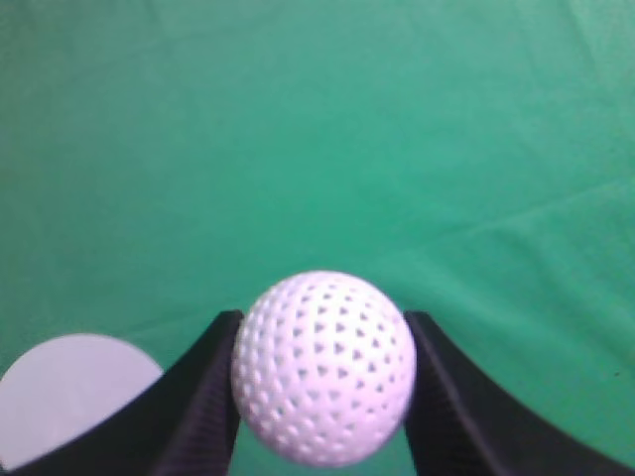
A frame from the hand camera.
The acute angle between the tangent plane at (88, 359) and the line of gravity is 83°.
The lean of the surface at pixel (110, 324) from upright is 90°.
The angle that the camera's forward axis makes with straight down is 9°.
